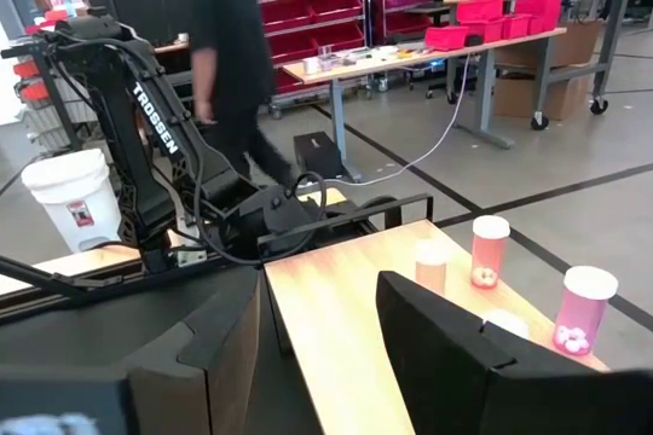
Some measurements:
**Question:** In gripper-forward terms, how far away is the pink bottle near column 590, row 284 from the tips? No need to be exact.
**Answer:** 5 in

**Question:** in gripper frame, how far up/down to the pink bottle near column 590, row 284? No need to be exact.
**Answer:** down: 3 in

